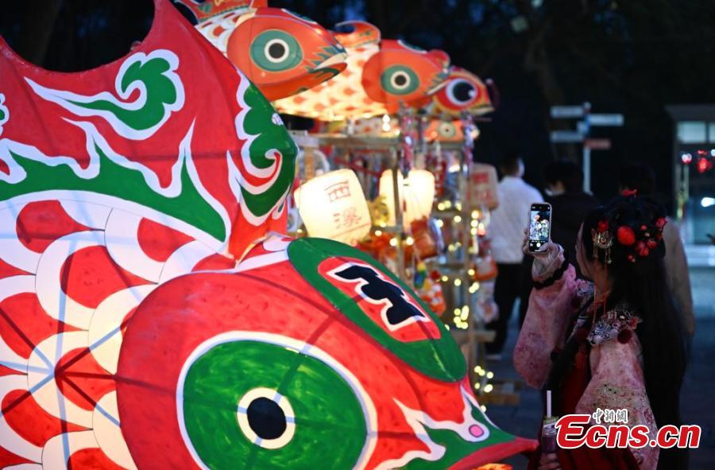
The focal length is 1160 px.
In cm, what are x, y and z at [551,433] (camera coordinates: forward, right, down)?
(377, 63, 65)

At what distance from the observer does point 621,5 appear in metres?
22.0

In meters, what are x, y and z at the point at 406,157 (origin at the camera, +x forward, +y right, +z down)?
(7.85, 0.33, -0.52)

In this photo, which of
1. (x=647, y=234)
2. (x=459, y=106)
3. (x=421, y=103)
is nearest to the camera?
(x=647, y=234)

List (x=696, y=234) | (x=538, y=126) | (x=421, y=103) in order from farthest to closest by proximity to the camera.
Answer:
(x=538, y=126) → (x=696, y=234) → (x=421, y=103)

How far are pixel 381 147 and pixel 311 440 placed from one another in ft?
15.8

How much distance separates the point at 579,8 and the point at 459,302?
11.6 meters

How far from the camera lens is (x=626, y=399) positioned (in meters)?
3.86

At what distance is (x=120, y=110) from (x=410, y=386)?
1.29 m

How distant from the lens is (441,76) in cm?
840

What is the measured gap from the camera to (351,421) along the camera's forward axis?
3246mm

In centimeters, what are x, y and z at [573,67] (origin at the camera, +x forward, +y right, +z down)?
(2764, 516, -399)

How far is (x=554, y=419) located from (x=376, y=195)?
20.0 ft

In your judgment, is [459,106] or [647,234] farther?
[459,106]

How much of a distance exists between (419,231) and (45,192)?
4925 millimetres

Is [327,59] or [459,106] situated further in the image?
[459,106]

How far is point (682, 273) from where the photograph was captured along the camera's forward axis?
6281 mm

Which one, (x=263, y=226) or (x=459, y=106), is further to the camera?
(x=459, y=106)

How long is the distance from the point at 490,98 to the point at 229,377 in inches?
349

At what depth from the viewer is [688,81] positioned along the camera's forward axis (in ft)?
80.9

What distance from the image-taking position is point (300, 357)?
3271 mm

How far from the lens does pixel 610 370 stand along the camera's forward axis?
3.89 metres

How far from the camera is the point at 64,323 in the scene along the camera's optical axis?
3516mm
